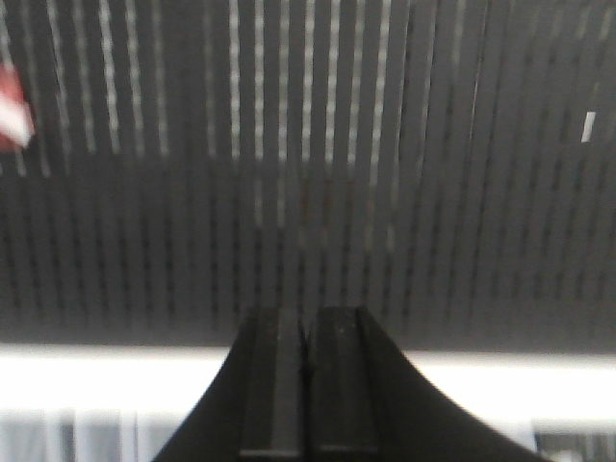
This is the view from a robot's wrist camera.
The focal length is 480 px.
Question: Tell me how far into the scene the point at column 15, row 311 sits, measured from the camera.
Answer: ~35.8 centimetres

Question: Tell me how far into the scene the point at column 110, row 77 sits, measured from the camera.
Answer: ~31.4 centimetres

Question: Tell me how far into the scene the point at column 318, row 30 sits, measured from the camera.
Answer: ~30.8 centimetres

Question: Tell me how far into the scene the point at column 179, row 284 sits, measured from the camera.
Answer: ~35.4 centimetres

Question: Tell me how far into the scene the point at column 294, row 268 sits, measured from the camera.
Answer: ~35.3 centimetres

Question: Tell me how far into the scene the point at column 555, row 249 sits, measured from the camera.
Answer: ~35.3 centimetres

